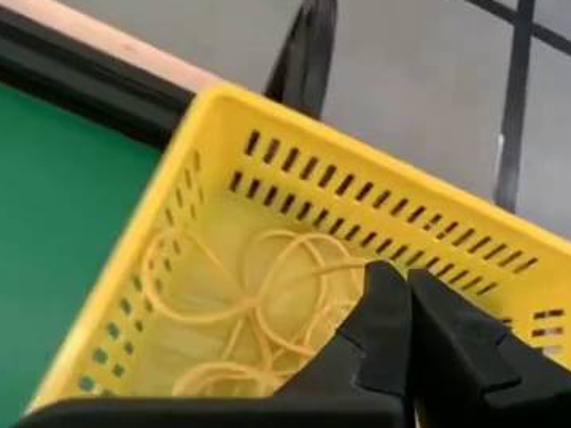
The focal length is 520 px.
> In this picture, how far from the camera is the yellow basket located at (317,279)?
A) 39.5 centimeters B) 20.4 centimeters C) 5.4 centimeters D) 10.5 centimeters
B
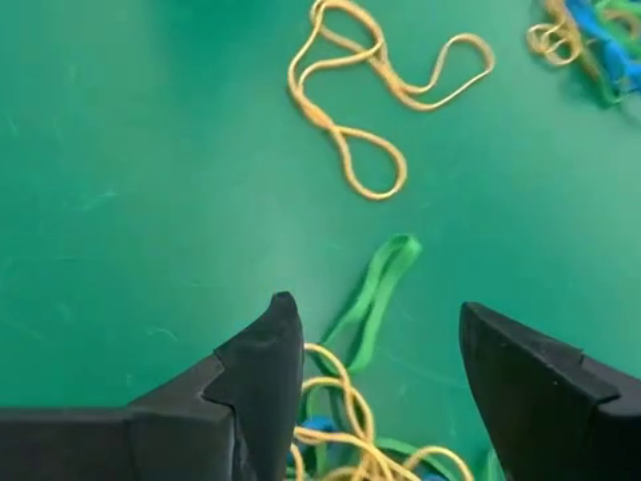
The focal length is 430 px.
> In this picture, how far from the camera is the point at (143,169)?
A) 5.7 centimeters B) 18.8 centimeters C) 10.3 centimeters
B
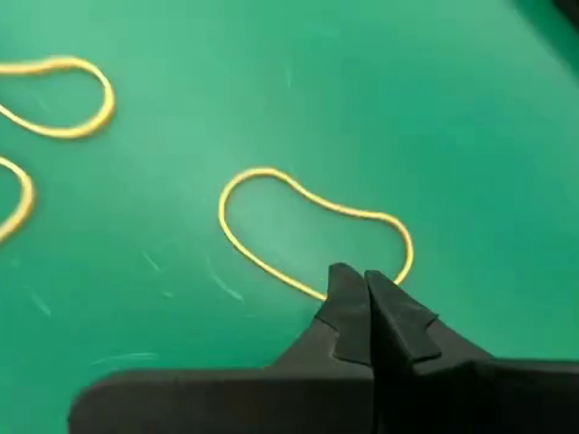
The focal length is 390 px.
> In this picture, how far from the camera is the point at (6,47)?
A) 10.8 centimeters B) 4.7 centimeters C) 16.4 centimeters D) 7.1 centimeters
C
